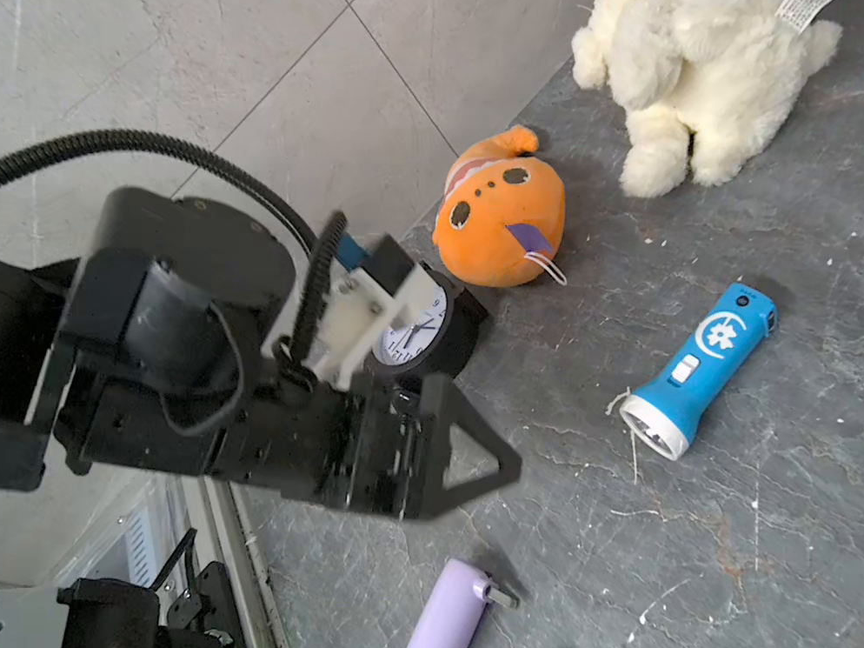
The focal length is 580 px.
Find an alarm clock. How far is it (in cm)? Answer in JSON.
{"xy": [432, 345], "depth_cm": 49.9}
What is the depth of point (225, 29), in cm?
54.9
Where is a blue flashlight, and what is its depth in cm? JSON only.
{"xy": [663, 410], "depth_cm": 35.8}
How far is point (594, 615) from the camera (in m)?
0.37
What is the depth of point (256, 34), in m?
0.56
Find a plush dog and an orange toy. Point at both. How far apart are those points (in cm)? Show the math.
Plush dog: pixel (704, 66), depth: about 42.1 cm
Orange toy: pixel (507, 201), depth: about 46.2 cm
Gap in the image plane: about 16.5 cm
Depth gap = 46.2 - 42.1 = 4.1 cm
Total distance = sqrt(gap in the image plane^2 + depth gap^2) = sqrt(16.5^2 + 4.1^2) = 17.0 cm
